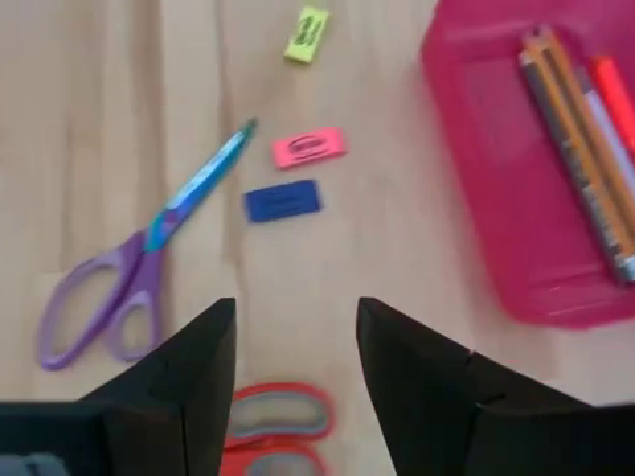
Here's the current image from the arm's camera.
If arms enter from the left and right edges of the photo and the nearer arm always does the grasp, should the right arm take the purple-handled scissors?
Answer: no
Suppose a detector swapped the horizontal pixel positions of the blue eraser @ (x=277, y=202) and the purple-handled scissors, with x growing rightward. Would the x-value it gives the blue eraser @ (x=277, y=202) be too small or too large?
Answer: too small
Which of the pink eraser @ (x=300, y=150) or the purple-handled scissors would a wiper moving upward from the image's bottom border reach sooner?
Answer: the purple-handled scissors
